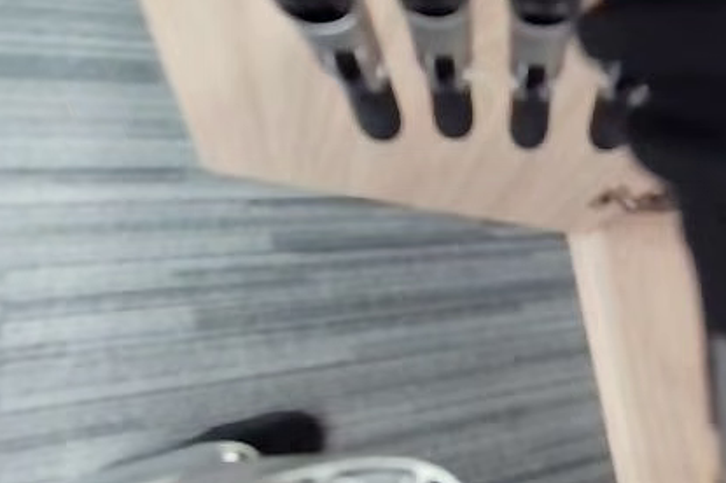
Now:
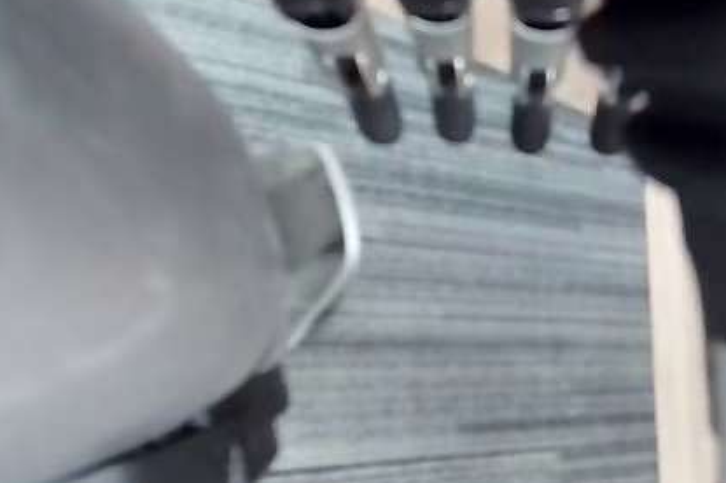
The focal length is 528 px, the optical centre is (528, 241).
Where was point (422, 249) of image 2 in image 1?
[388, 361]
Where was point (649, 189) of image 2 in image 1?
[576, 263]
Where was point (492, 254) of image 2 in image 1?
[447, 351]
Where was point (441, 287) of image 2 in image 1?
[409, 388]
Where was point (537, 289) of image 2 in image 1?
[490, 370]
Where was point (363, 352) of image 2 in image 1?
[353, 455]
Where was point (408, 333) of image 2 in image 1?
[387, 431]
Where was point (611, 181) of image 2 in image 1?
[541, 263]
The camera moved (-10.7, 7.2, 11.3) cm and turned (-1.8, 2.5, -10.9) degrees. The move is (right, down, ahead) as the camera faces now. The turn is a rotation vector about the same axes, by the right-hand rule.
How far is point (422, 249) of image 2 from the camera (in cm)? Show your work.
Match in image 1: (388, 361)
Lens distortion: small
With the camera's turn undone = (388, 361) rotated by (1.8, -2.5, 10.9) degrees = (345, 314)
Parallax in x = 345 − 422 = -77 px
Pixels from centre = 345 − 528 = -183 px
Depth = (focal length × move right − pixels from centre × move ahead) / parallax = (528 × (-10.7) − (-183) × 11.3) / (-77) = (-5649.6 − (-2067.9)) / (-77) = -3581.7 / (-77) = 46.5 cm
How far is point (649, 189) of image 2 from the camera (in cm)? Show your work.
Match in image 1: (576, 263)
Lens distortion: small
With the camera's turn undone = (576, 263) rotated by (1.8, -2.5, 10.9) degrees = (550, 253)
Parallax in x = 550 − 649 = -99 px
Pixels from centre = 550 − 528 = 22 px
Depth = (focal length × move right − pixels from centre × move ahead) / parallax = (528 × (-10.7) − 22 × 11.3) / (-99) = (-5649.6 − 248.6) / (-99) = -5898.2 / (-99) = 59.6 cm
